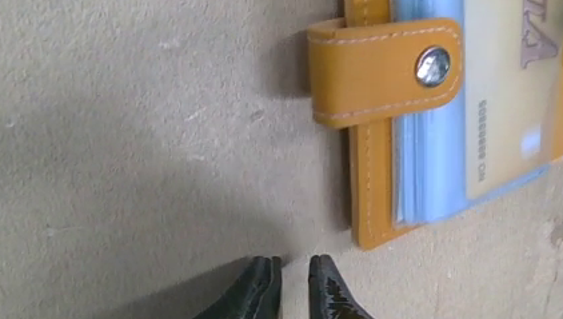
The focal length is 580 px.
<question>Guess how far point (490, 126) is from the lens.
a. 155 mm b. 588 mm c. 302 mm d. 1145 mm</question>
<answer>a</answer>
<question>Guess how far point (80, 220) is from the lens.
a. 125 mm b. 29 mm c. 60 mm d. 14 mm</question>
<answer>a</answer>
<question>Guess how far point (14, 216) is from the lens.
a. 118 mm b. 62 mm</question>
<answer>a</answer>
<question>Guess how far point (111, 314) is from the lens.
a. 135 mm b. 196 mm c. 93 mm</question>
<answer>a</answer>
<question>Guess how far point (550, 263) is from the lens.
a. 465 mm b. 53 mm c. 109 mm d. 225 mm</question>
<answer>d</answer>
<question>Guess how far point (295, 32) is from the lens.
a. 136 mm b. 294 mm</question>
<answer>a</answer>
